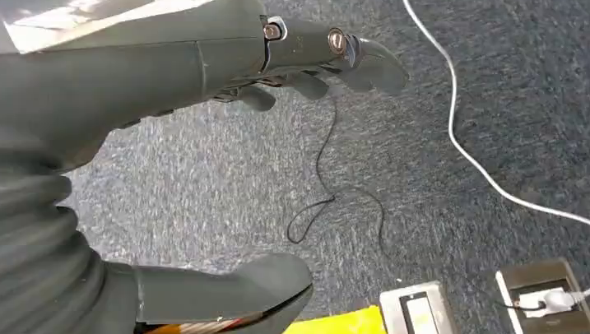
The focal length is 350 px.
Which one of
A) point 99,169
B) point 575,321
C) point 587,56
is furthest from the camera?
point 99,169

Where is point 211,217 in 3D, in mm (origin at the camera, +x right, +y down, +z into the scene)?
(-208, 127, 894)

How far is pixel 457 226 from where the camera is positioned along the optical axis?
0.684 m

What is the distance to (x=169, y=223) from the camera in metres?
0.933

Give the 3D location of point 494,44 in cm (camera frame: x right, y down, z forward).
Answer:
(46.1, -28.5, 78.5)

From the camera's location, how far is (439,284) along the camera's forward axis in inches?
26.02

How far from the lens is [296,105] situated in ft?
3.006

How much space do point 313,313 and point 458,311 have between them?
0.285 meters

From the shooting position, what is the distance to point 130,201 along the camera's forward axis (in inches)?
39.45

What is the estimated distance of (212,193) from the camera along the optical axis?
91.7 cm

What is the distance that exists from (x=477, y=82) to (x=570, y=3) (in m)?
0.281

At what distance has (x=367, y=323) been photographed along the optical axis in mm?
684

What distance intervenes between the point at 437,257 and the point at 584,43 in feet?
1.854

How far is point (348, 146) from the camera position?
82.6cm

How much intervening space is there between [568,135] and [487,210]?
0.222 meters

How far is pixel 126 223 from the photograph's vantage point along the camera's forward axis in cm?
98.0

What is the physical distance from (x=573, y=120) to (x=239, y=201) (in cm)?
75.0

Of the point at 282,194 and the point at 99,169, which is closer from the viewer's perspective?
the point at 282,194

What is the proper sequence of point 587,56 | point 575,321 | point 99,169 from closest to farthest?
point 575,321
point 587,56
point 99,169

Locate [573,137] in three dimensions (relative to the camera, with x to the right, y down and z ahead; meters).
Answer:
(0.553, -0.058, 0.662)

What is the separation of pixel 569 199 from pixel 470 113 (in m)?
0.255

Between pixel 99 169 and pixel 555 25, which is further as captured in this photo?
pixel 99 169

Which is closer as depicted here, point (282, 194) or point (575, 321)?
point (575, 321)
